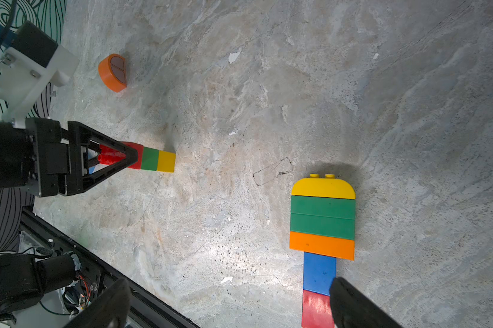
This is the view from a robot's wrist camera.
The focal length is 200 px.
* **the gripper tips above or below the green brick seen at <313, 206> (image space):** below
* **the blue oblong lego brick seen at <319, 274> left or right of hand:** right
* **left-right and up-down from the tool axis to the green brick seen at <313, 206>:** right by 95 millimeters, down by 40 millimeters
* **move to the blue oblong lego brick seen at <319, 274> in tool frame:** right by 99 millimeters, down by 98 millimeters, forward by 89 millimeters
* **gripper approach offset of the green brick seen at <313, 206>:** 125 millimeters
